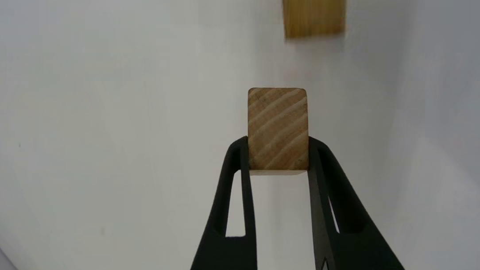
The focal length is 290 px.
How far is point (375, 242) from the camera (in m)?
0.079
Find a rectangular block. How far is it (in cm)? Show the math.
Pixel: (314, 16)
Opposite edges: (283, 17), (345, 17)
Size in pixels = 345 - 283 = 62 px
Physical size ≈ 3.1 cm
Depth = focal length * physical size / size in pixels = 290 * 3.1 / 62 = 14.5 cm
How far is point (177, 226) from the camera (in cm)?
29.2
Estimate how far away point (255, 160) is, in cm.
12.1
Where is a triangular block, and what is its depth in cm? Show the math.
Pixel: (277, 125)
Opposite edges: (278, 87), (278, 174)
Size in pixels = 174 - 87 = 87 px
Physical size ≈ 3.6 cm
Depth = focal length * physical size / size in pixels = 290 * 3.6 / 87 = 12.0 cm
